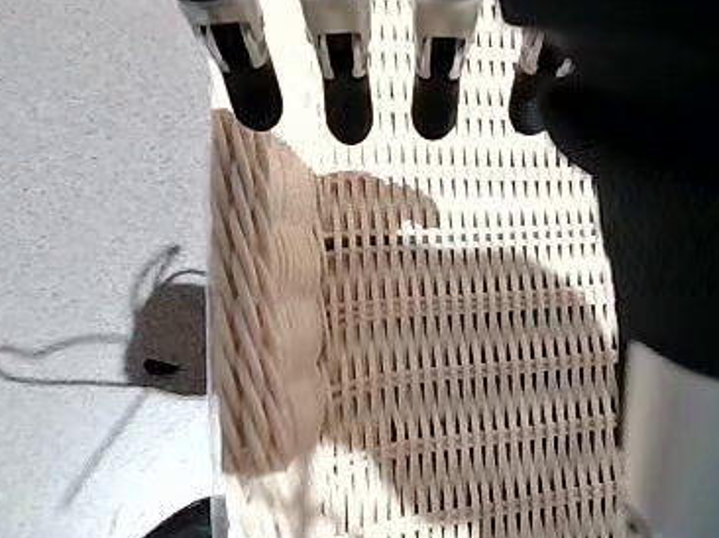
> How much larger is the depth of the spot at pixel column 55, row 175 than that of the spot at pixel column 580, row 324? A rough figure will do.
11 inches
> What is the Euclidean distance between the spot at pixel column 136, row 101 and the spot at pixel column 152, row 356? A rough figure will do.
9 inches
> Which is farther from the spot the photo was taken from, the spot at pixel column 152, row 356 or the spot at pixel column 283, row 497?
the spot at pixel column 152, row 356
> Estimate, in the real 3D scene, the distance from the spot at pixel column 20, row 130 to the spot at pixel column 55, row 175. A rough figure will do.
2 inches
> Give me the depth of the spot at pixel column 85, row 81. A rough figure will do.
22 inches
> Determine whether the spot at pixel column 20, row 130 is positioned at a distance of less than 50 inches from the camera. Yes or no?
yes
